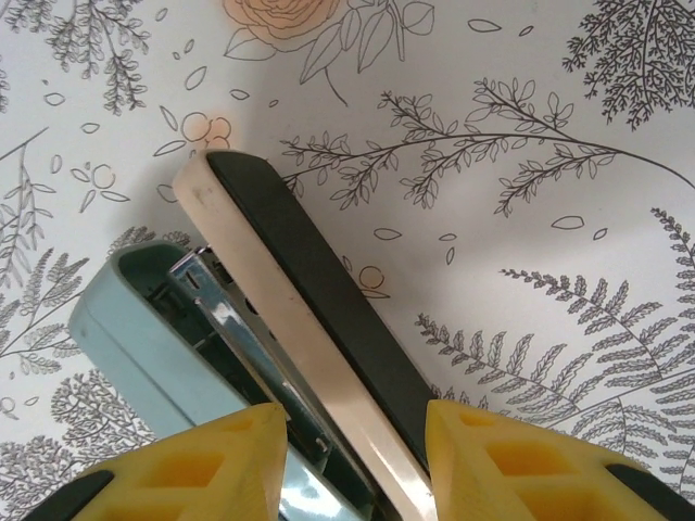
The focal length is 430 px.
What depth does the camera see the stapler at column 293, row 315 at? Report lengths in cm. Answer in JSON.
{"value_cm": 9.4}
Can you estimate how far point column 476, row 364 is from the stapler at column 293, row 315? Report lengths in cm. Answer in JSON.
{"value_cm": 6.6}
How far does point column 550, row 219 lie from the point of view of this shot? Report lengths in cm. Answer in JSON.
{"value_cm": 12.1}
